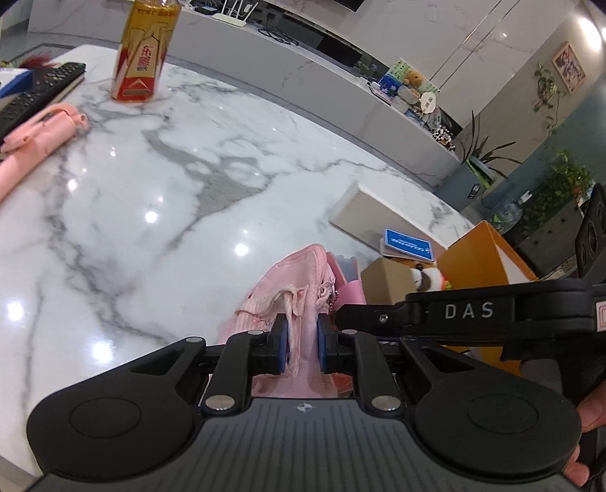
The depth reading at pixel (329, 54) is one hundred thirty-seven centimetres.
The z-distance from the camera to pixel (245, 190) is twenty-nine centimetres.
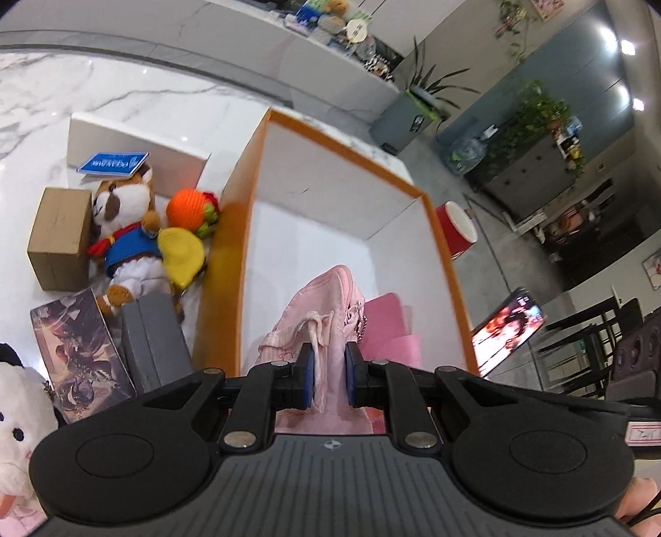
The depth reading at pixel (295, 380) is ten centimetres.
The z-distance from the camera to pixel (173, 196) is twenty-two centimetres.
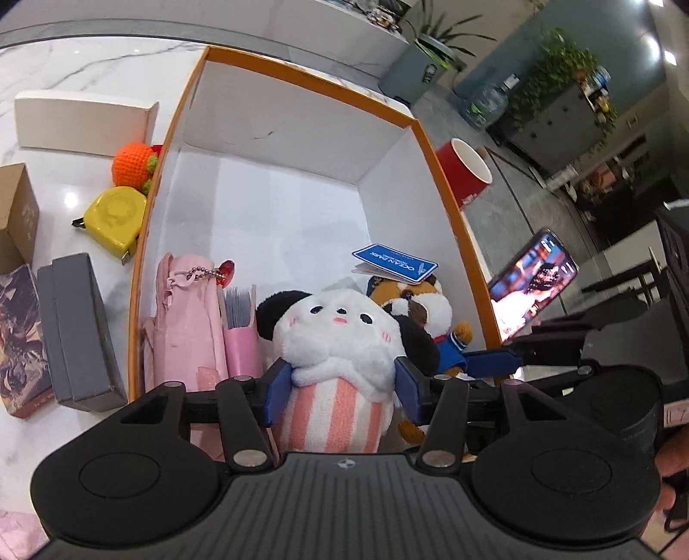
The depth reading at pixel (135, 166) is nineteen centimetres.
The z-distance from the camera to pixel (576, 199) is three hundred thirty-one centimetres.
